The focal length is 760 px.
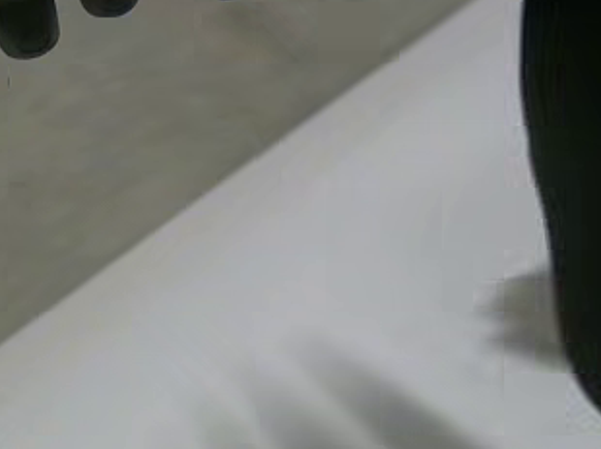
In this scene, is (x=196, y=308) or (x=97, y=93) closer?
(x=196, y=308)

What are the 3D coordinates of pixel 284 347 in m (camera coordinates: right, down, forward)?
(-0.008, 0.059, 0.357)

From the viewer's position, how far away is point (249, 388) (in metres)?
0.342

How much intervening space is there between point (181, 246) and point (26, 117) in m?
0.174

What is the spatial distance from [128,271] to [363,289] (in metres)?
0.303

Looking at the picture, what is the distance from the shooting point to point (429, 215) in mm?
386

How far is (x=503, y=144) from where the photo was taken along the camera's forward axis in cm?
41.1

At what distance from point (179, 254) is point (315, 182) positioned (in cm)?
12.0

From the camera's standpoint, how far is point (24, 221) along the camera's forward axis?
0.634 m

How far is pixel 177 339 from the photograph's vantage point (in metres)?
0.436

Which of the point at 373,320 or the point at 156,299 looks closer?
the point at 373,320

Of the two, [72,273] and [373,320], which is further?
[72,273]

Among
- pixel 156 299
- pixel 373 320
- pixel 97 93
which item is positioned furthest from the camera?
pixel 97 93

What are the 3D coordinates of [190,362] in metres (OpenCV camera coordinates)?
(-0.059, 0.074, 0.400)

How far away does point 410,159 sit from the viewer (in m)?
0.469

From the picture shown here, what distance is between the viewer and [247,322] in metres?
0.403

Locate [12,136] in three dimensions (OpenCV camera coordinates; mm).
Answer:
(-237, -72, 621)

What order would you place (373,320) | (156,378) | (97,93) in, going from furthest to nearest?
1. (97,93)
2. (156,378)
3. (373,320)

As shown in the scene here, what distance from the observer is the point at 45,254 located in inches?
25.36

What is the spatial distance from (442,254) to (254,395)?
0.106 metres

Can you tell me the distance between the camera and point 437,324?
30.3 centimetres

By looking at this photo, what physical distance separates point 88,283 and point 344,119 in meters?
0.259

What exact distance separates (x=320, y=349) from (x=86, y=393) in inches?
7.20
